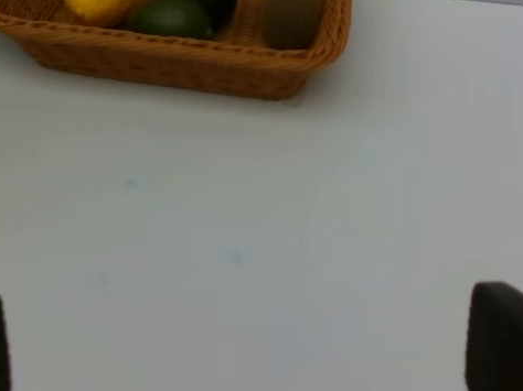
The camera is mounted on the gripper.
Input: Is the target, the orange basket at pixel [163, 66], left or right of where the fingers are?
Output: left
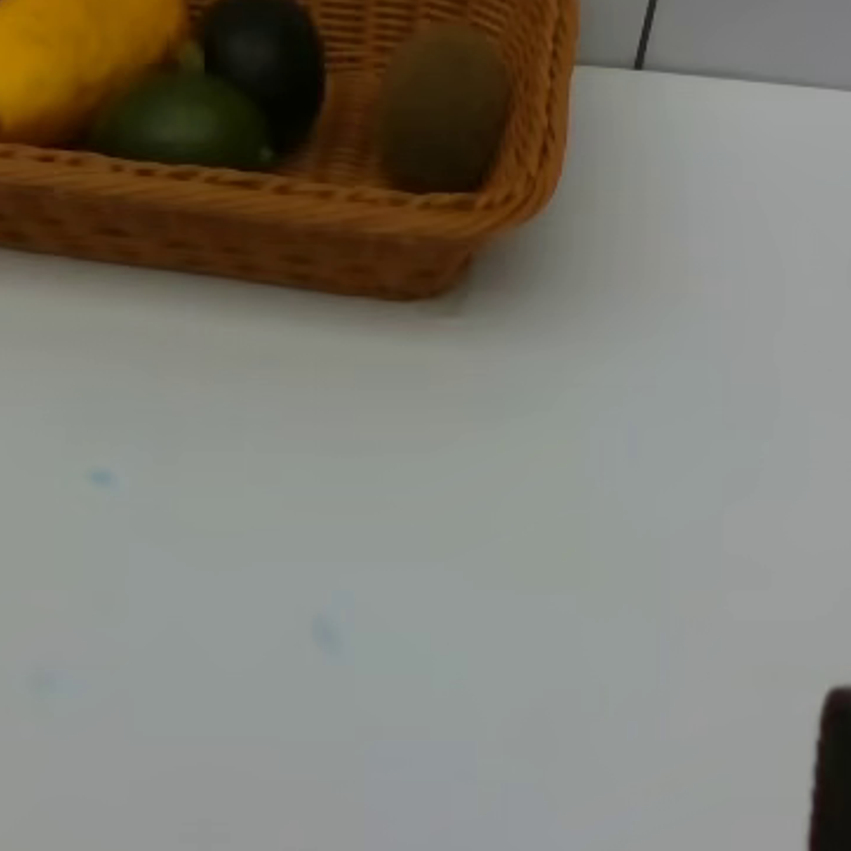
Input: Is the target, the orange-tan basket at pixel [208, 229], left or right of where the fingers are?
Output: left
